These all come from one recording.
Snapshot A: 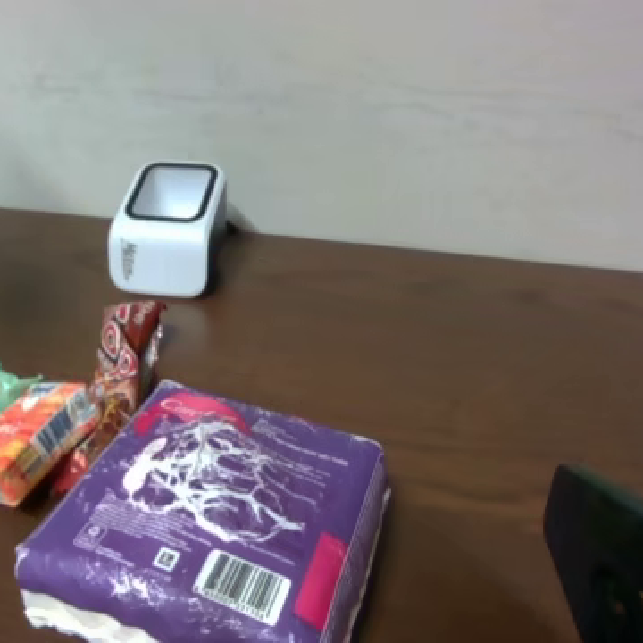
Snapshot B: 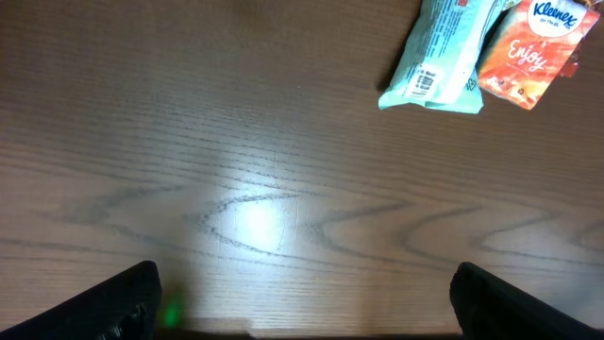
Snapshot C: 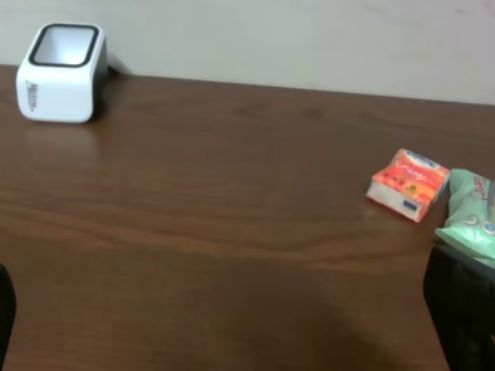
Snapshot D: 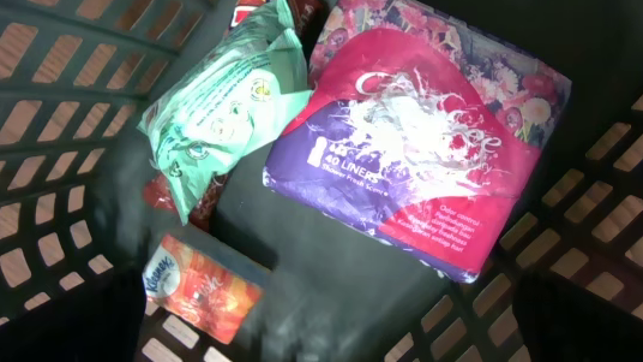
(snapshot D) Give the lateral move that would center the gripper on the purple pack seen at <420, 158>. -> 0.049 m right
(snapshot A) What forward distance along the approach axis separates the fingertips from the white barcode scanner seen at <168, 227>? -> roughly 0.382 m
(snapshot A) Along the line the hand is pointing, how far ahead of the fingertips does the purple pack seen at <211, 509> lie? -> roughly 0.105 m
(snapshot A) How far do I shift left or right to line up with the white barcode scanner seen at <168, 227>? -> 0.059 m left
